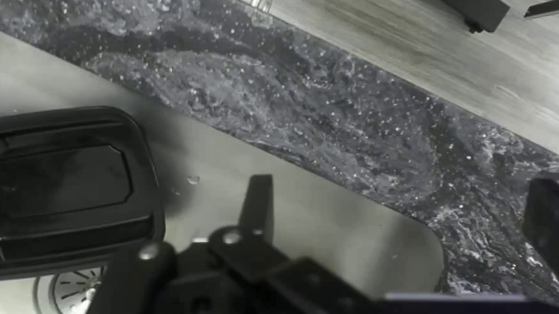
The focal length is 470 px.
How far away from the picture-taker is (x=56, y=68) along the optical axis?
45.9cm

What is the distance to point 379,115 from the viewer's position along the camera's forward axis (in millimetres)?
316

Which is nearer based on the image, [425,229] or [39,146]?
[425,229]

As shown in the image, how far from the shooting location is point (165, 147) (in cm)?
47.5

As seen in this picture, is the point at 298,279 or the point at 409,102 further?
the point at 409,102

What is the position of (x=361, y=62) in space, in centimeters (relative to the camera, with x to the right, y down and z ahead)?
(5.5, -6.3, 30.7)

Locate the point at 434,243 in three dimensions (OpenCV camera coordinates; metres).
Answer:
(0.115, 0.064, 0.341)

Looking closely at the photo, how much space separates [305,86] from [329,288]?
23.4cm

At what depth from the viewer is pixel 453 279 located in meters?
0.346

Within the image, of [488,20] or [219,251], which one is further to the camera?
[488,20]

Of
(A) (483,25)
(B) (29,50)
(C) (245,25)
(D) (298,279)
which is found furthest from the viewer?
(A) (483,25)

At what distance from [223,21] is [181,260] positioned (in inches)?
8.70

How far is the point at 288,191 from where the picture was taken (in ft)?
1.570

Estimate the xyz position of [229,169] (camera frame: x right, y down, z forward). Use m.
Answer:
(-0.049, 0.012, 0.478)

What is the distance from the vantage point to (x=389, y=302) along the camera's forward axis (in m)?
0.083

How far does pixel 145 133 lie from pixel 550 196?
397 mm

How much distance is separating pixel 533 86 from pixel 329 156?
1.026 m

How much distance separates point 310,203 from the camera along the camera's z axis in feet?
1.576

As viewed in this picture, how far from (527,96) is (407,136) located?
3.254 feet

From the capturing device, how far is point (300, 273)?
95mm

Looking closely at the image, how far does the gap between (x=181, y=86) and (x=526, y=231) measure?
0.232 metres

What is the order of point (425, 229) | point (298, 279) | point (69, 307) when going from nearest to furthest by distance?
point (298, 279), point (425, 229), point (69, 307)

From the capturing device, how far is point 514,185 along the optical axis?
0.325m
